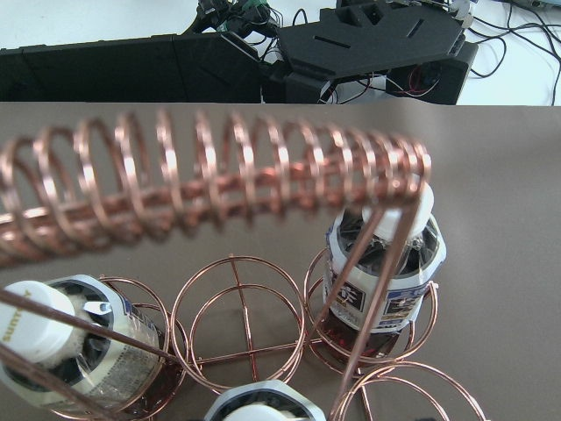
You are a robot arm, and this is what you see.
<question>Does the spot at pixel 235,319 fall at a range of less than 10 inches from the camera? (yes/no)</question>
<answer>No</answer>
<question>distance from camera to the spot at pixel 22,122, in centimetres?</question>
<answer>49.8 centimetres</answer>
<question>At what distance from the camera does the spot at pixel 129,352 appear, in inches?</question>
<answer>8.0 inches</answer>
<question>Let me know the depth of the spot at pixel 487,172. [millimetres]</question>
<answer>458 millimetres</answer>
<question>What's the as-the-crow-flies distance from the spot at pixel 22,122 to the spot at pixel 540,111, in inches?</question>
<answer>25.2 inches</answer>
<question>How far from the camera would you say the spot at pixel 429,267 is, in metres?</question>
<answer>0.206 metres</answer>
